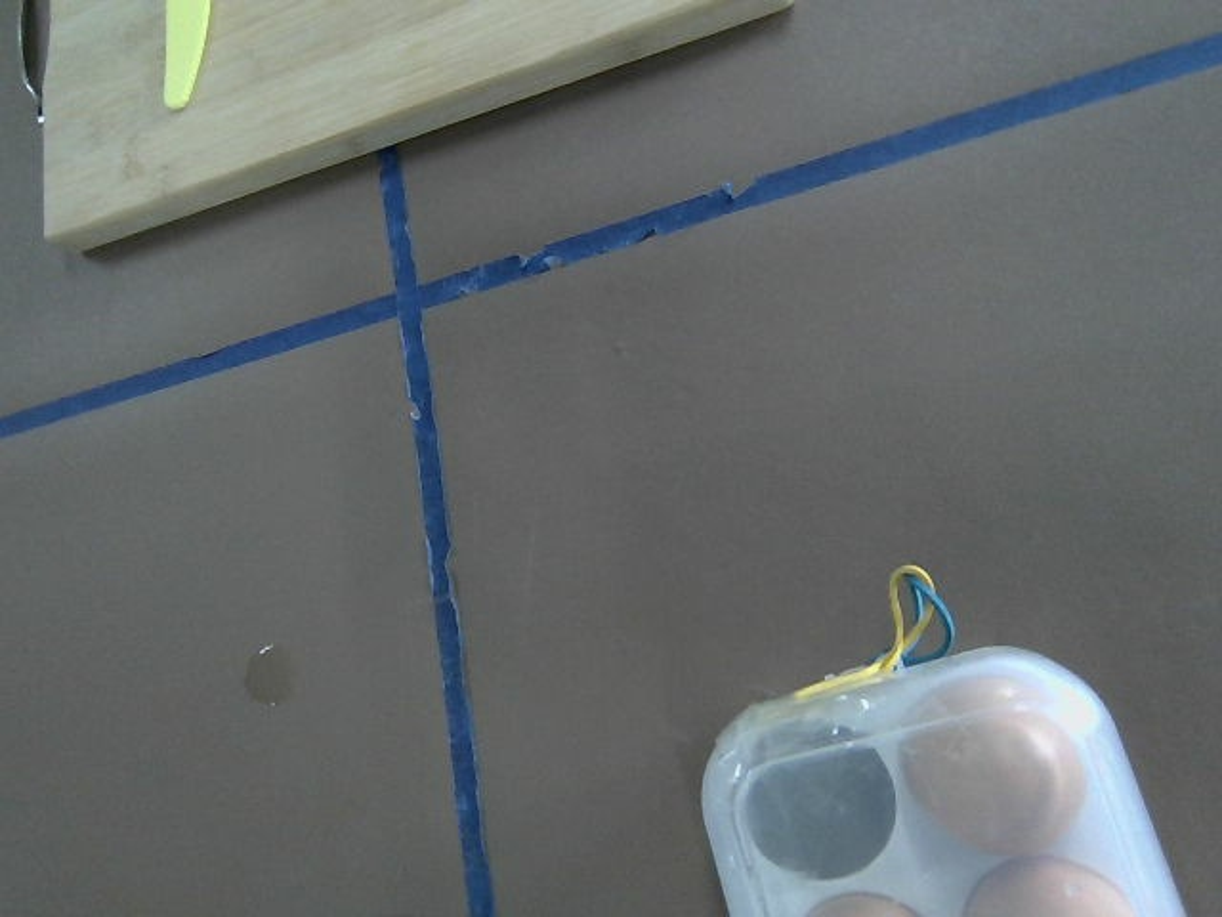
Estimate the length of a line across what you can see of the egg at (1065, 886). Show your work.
Actual size ≈ 3.2 cm
Edges: (976, 886), (1116, 886)
Size in pixels = 1116 - 976 = 140 px
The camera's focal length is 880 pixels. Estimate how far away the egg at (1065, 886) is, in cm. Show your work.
Distance from the camera = focal length · actual size / size in pixels = 880 · 3.2 / 140 = 20.1 cm
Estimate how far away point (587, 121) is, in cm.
33.5
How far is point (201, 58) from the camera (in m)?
0.38
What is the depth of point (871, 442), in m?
0.29
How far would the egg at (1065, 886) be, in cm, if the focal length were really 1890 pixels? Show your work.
Distance from the camera = focal length · actual size / size in pixels = 1890 · 3.2 / 140 = 43.2 cm
